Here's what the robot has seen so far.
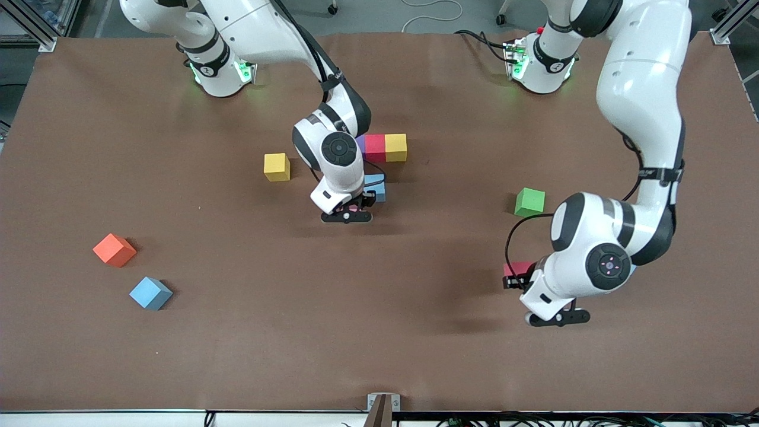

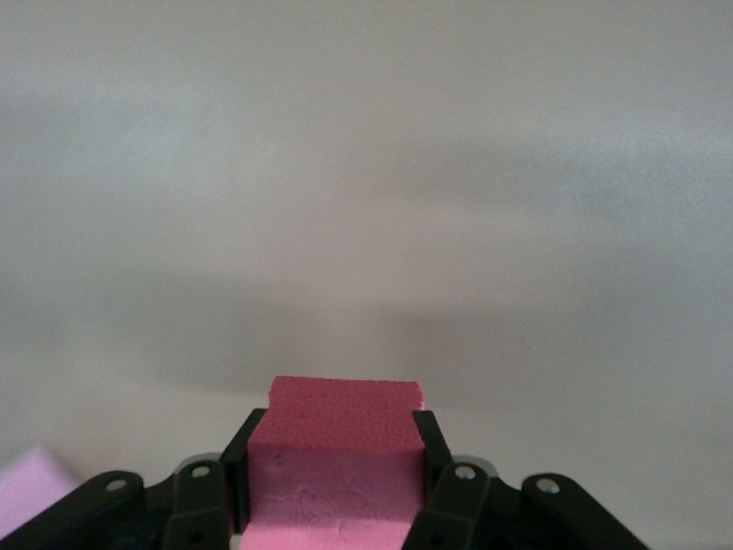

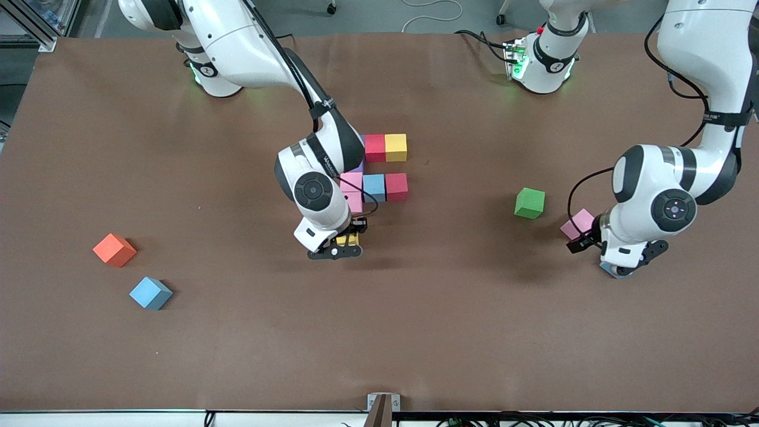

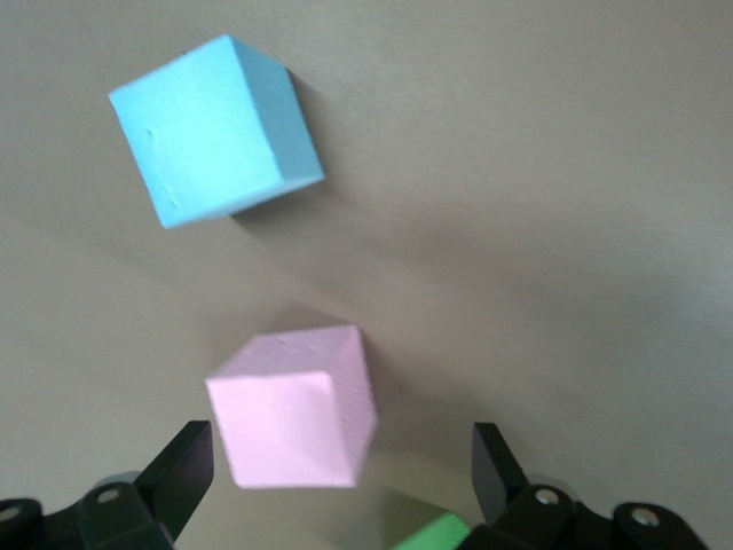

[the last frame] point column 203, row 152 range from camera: 18.1 centimetres
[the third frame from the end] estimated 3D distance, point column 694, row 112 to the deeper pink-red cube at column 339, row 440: 26.4 centimetres
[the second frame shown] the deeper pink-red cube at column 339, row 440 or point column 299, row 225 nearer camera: The deeper pink-red cube at column 339, row 440
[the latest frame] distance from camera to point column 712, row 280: 21.1 centimetres
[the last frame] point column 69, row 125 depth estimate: 25.4 centimetres
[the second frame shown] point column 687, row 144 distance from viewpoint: 25.1 centimetres
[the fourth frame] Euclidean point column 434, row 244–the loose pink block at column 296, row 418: 11.0 centimetres
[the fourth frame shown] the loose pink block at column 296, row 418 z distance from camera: 20.6 centimetres
